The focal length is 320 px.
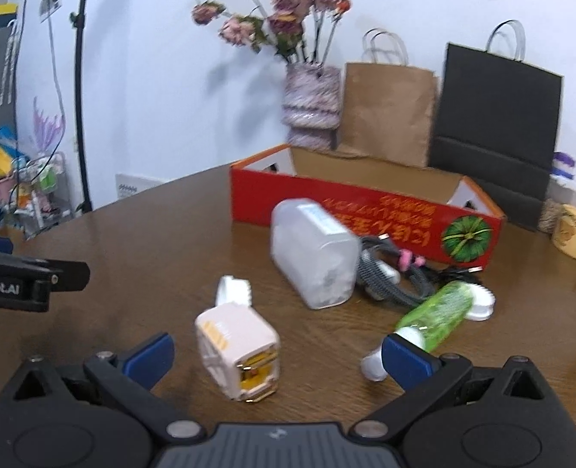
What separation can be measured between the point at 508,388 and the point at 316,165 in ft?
1.801

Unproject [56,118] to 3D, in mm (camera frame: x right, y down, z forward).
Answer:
(-1346, -716, 1423)

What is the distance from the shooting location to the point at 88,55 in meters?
1.125

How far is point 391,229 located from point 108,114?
4.372 ft

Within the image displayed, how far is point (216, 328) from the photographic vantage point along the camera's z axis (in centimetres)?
17.0

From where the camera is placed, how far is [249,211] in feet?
1.319

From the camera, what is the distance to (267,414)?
0.162 m

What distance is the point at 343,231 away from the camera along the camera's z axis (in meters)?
0.243

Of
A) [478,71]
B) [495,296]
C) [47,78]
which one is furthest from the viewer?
[47,78]

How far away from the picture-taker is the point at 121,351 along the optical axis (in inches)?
7.59

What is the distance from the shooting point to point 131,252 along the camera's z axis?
0.324 m

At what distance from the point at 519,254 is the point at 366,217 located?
0.908 ft

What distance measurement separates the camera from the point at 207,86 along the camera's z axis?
2.994ft

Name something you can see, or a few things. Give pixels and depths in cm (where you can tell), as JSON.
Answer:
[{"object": "green spray bottle", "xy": [438, 315], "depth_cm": 20.9}, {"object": "coiled cable", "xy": [389, 274]}, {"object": "cream plug adapter", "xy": [237, 352], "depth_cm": 15.5}, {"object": "white cap", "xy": [233, 292], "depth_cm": 20.8}, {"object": "red cardboard box", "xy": [364, 211], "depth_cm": 35.5}, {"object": "translucent plastic container", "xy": [311, 250], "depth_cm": 24.2}]

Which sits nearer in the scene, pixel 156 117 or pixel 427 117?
pixel 427 117

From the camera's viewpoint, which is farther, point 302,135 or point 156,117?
point 156,117

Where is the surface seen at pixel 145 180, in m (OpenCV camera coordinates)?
(-0.568, -0.221, 1.181)

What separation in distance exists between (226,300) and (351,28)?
2.454 feet
